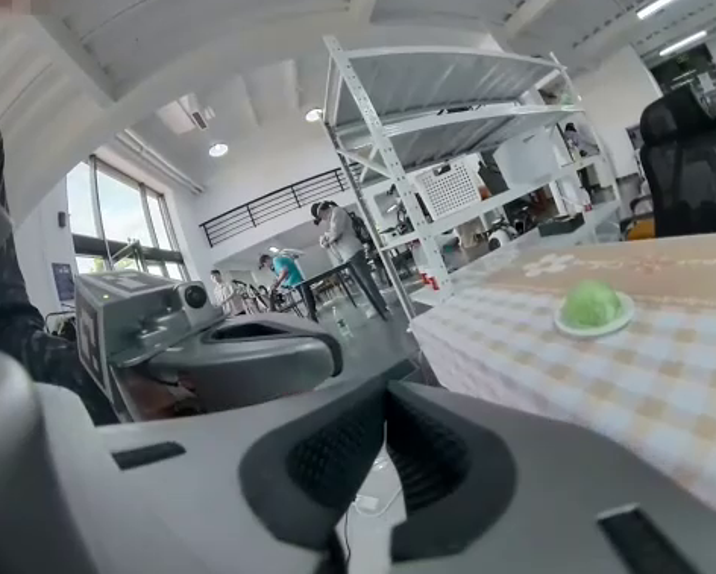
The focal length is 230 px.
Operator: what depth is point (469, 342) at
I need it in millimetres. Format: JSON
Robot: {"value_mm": 465}
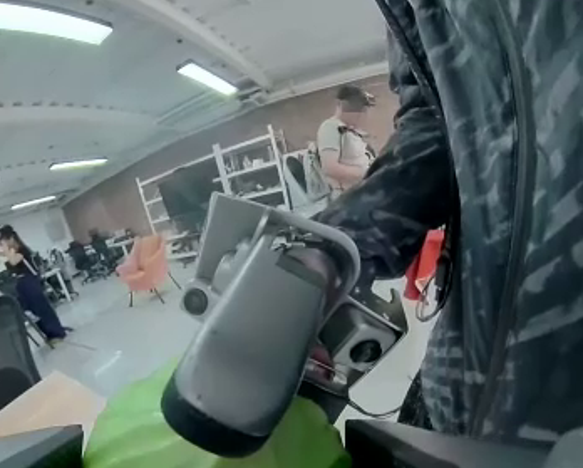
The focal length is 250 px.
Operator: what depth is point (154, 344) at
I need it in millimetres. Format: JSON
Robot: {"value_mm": 1875}
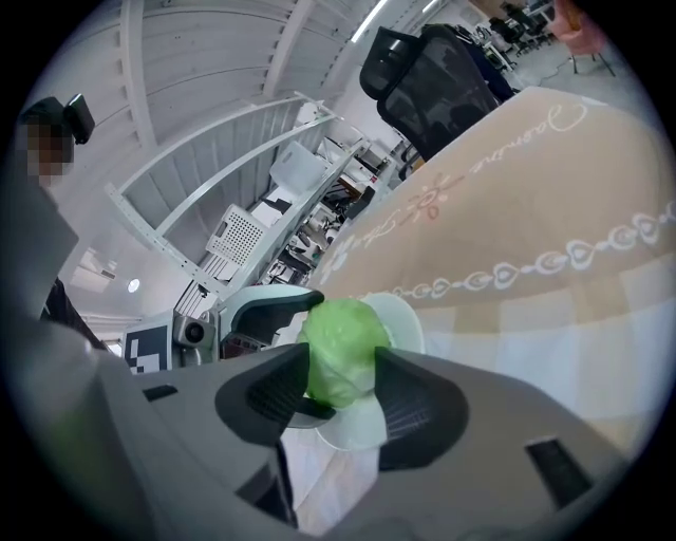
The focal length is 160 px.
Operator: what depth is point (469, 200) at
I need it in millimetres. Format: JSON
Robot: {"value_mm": 133}
